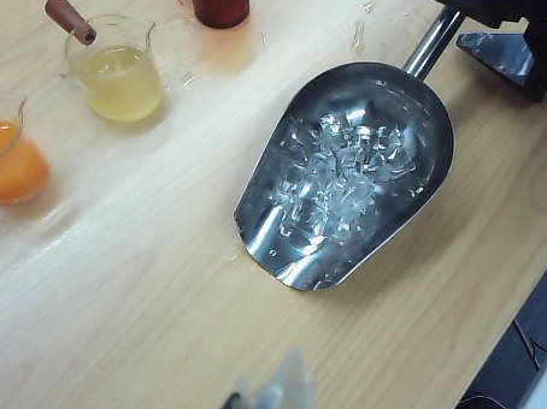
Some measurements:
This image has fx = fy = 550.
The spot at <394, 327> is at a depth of 14.3in.
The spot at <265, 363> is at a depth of 13.9in.
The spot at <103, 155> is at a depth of 16.6in.
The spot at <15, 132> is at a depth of 15.1in.
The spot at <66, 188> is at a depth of 16.1in.
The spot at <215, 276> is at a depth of 14.9in.
